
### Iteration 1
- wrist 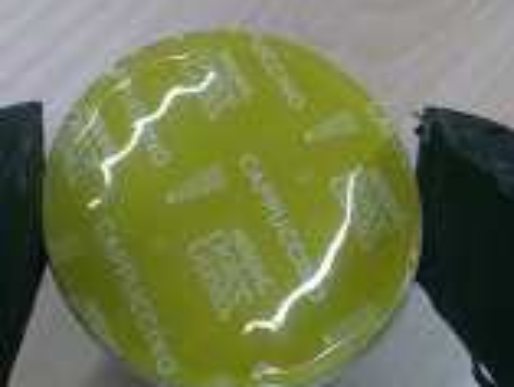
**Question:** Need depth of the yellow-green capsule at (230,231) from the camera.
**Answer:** 8.5cm

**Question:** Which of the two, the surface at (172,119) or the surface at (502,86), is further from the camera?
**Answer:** the surface at (502,86)

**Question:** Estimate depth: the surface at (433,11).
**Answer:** 17.6cm

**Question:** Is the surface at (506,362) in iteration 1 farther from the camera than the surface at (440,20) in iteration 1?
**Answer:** nope


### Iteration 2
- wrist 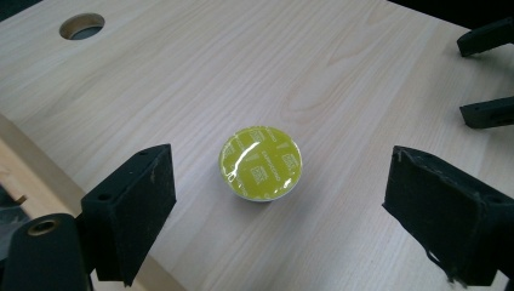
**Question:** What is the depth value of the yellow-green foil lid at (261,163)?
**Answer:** 16.8cm

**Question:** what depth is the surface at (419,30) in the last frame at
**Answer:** 29.8cm

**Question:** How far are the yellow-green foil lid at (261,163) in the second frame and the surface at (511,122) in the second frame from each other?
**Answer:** 19.8cm

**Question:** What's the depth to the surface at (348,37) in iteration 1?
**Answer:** 17.0cm

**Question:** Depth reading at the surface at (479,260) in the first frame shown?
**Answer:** 8.7cm

